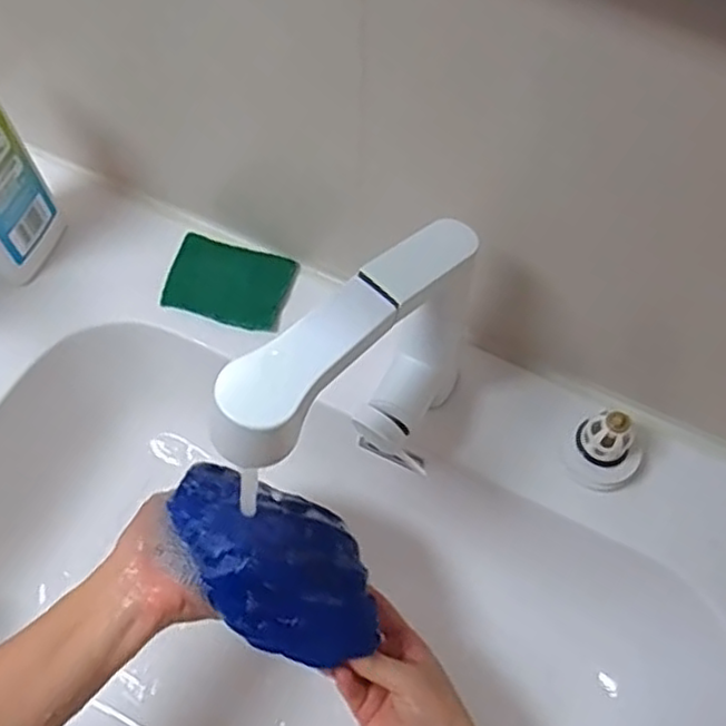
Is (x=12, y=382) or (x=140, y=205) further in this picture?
(x=140, y=205)

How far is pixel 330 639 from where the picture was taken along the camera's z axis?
0.507 metres

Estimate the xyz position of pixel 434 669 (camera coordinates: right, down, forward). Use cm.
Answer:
(5.1, 22.0, 54.7)

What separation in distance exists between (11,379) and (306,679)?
34.2 centimetres

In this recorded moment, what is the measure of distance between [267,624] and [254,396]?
190 mm

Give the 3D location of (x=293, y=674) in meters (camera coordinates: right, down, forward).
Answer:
(-0.058, 0.258, 0.634)

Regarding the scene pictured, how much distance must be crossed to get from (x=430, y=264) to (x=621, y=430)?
199 millimetres

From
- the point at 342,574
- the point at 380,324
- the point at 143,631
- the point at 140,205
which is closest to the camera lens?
the point at 380,324

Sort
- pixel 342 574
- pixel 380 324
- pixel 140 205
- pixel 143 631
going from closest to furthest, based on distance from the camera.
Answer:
pixel 380 324, pixel 143 631, pixel 342 574, pixel 140 205

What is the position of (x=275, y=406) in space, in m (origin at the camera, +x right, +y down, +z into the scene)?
(-0.041, 0.021, 0.360)

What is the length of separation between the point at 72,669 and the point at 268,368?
0.725 feet

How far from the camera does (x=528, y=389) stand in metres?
0.596

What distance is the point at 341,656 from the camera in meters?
0.517

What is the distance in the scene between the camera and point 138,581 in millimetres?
479

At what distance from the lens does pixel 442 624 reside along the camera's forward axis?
25.94 inches

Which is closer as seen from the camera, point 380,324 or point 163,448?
point 380,324

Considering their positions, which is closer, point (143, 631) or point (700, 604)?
point (143, 631)

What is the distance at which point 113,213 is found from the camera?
674mm

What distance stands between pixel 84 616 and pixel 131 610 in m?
0.027

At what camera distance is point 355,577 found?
51.9cm

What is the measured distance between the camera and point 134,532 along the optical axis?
509 mm

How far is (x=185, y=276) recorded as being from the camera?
0.637 m

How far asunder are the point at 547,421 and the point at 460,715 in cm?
22.2
